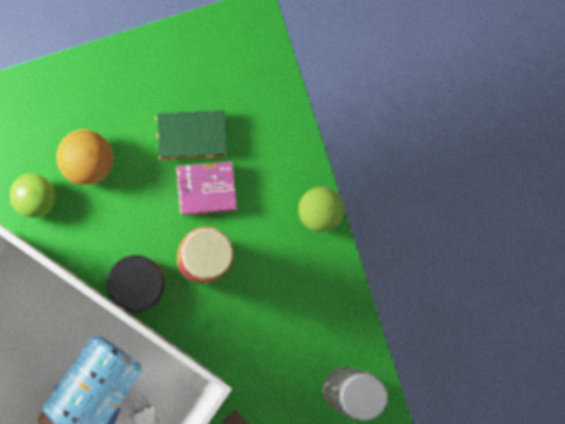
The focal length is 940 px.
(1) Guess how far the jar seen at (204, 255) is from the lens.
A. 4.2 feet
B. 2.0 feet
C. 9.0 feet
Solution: A. 4.2 feet
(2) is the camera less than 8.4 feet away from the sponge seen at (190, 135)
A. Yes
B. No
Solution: A. Yes
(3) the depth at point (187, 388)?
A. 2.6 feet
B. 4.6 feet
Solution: B. 4.6 feet
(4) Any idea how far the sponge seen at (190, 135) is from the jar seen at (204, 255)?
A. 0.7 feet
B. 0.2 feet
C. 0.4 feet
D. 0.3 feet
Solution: A. 0.7 feet
